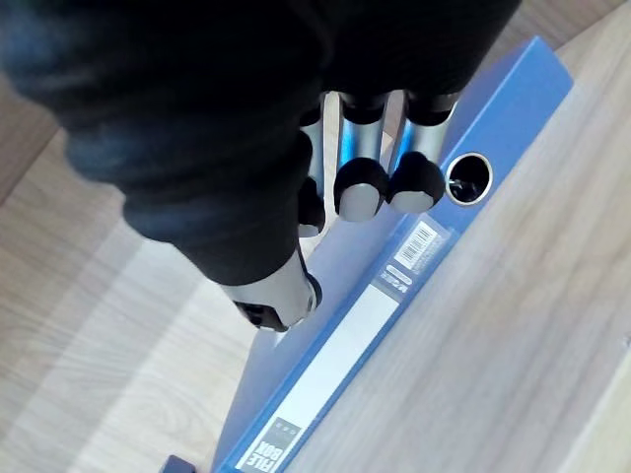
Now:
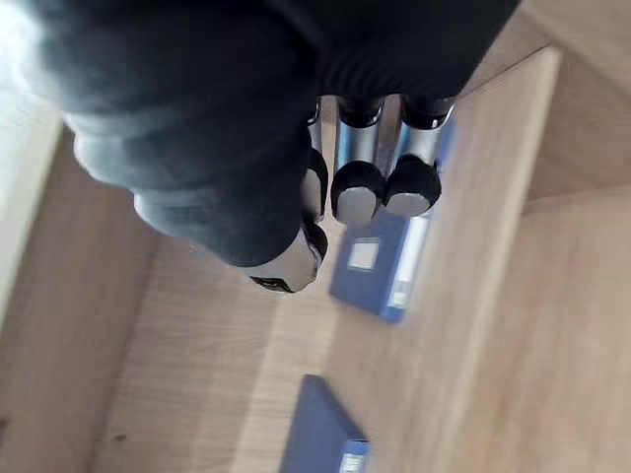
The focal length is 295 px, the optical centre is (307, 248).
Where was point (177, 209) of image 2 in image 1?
on the gripper
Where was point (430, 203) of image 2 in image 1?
on the gripper
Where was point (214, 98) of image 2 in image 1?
on the gripper
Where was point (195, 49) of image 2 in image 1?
on the gripper
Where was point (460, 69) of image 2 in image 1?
on the gripper
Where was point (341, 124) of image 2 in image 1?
on the gripper
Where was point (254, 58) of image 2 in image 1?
on the gripper
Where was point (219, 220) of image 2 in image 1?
on the gripper
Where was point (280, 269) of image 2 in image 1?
on the gripper
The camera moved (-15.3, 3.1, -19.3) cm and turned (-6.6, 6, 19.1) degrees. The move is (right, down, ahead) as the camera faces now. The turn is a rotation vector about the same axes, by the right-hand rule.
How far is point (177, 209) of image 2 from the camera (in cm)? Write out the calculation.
Same point in image 1: it moves with the camera, so can't triangulate
Depth ≈ 5.8 cm
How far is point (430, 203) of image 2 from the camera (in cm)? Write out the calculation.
Same point in image 1: it moves with the camera, so can't triangulate
Depth ≈ 12.4 cm
